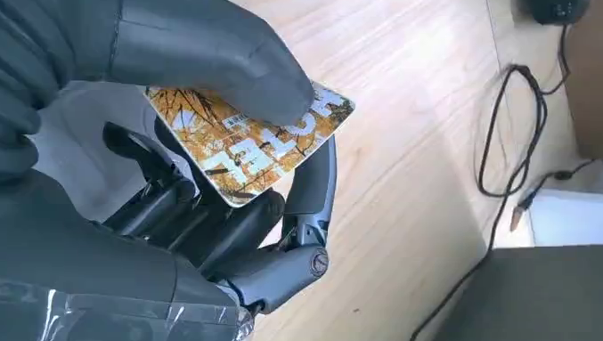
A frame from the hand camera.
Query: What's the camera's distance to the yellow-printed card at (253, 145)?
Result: 12.1 centimeters
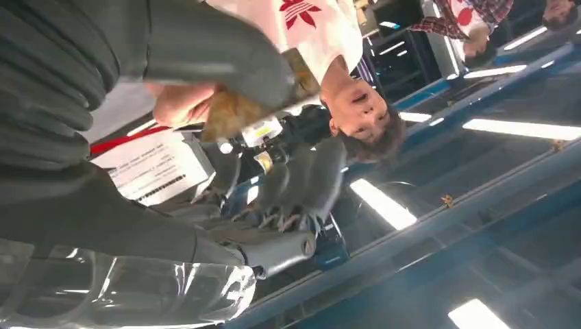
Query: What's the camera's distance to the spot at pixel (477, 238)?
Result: 193.7 centimeters
